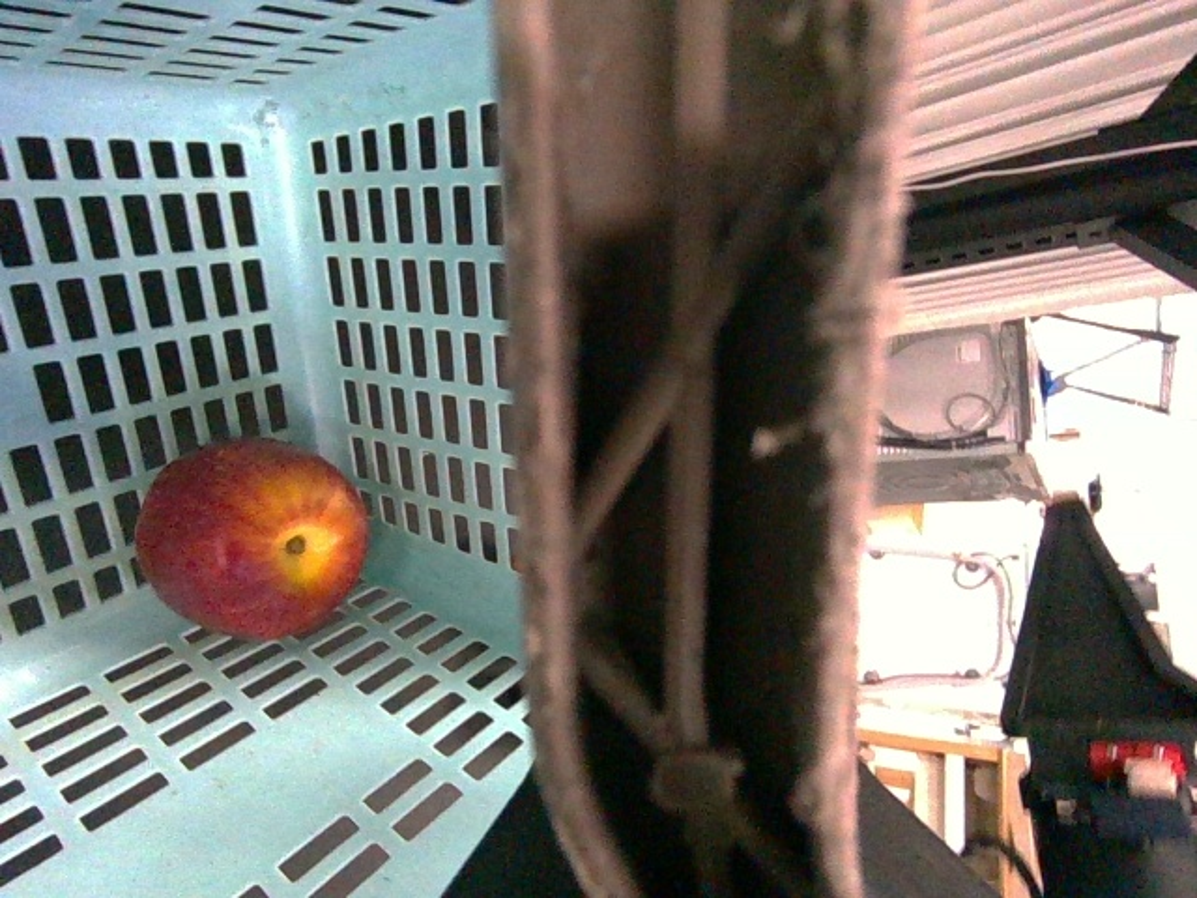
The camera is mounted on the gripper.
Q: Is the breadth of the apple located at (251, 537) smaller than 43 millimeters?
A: Nope
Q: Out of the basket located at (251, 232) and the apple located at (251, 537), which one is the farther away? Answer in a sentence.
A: Looking at the basket located at (251, 232) and the apple located at (251, 537), the one further back is the basket.
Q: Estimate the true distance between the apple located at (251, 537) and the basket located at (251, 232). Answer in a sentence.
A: The vector from the apple located at (251, 537) to the basket located at (251, 232) has a length of 5.0 inches.
